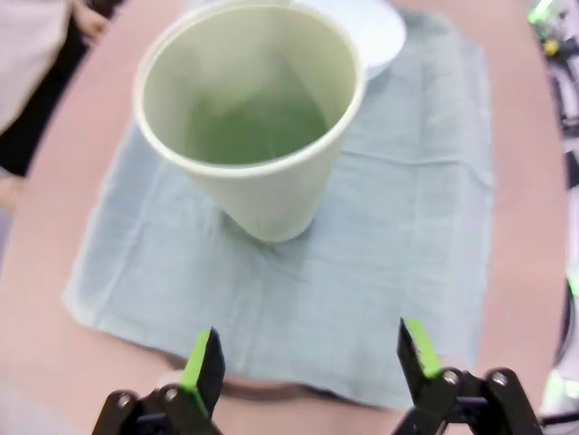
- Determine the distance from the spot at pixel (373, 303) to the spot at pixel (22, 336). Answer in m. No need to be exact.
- My estimate is 0.34m.
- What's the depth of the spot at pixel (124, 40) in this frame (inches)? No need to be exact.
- Estimated at 13in.
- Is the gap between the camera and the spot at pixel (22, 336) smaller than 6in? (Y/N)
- N.
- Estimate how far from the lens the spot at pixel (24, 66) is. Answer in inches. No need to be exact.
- The depth is 14in.
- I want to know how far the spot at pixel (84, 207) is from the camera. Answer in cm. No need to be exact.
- Around 28cm.
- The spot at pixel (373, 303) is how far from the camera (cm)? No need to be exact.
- Looks like 24cm.
